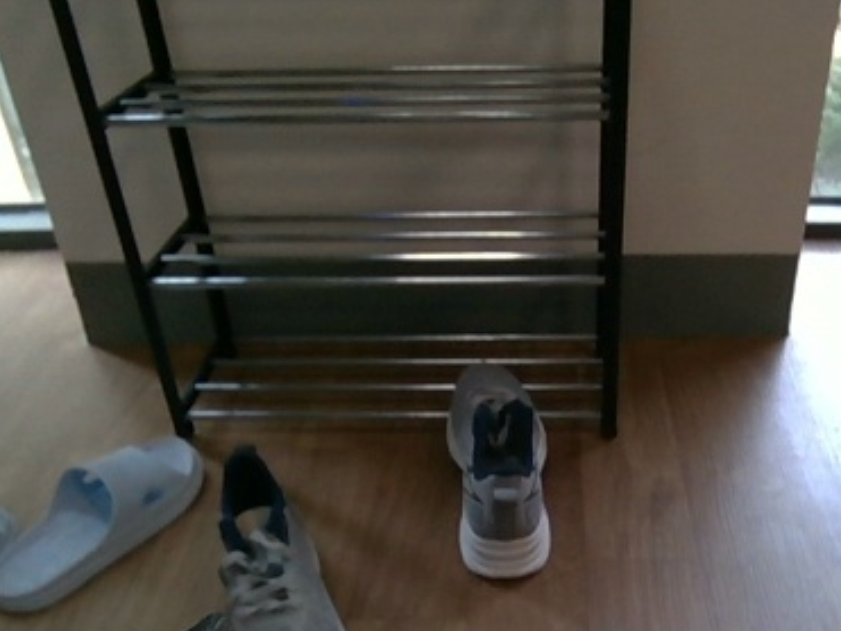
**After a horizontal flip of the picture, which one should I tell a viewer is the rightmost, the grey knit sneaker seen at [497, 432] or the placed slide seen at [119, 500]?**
the placed slide

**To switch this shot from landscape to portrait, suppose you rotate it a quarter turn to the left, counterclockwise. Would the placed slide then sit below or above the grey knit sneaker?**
below

